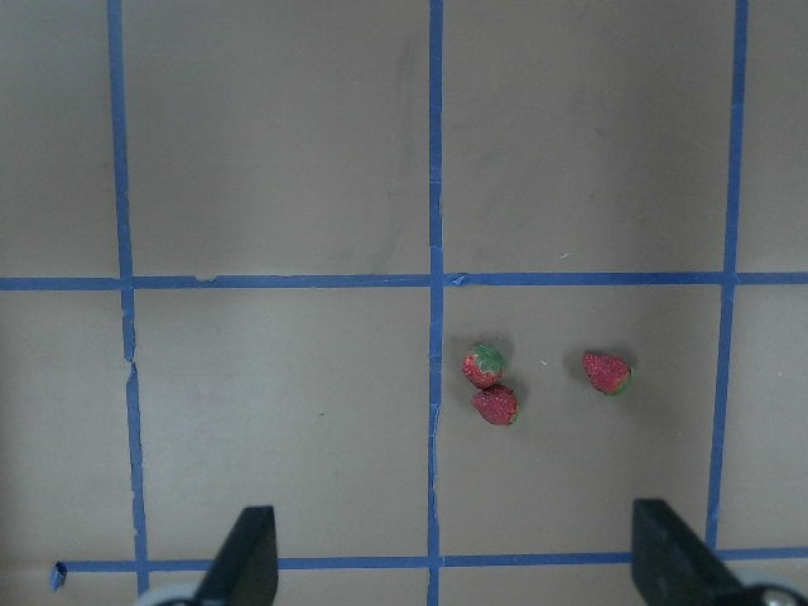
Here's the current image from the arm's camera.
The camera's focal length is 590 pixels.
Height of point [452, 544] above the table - 0 mm
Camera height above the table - 462 mm
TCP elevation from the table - 311 mm
